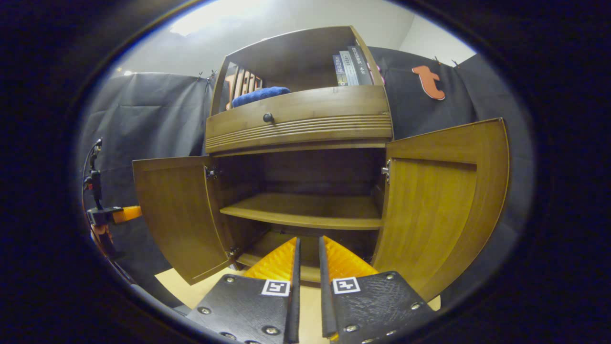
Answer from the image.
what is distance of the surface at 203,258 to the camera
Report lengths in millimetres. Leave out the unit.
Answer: 356
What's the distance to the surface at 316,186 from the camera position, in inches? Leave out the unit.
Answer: 25.7
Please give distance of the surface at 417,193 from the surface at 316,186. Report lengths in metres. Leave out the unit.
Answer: 0.508
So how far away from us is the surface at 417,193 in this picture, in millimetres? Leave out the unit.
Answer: 155
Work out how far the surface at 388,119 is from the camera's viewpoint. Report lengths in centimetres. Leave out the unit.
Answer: 25.8
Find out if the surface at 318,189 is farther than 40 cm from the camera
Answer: Yes
